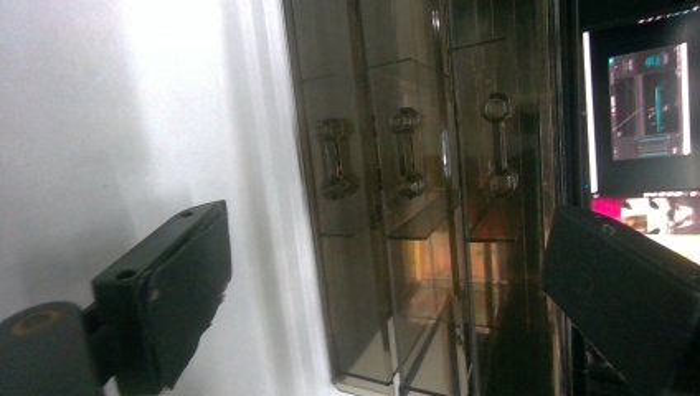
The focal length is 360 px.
point-to-point distance the surface at (557, 81)–the surface at (339, 273) (meters) = 0.117
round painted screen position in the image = not found
depth of the surface at (532, 299) (meters) = 0.133
lit screen pixel = (647, 106)
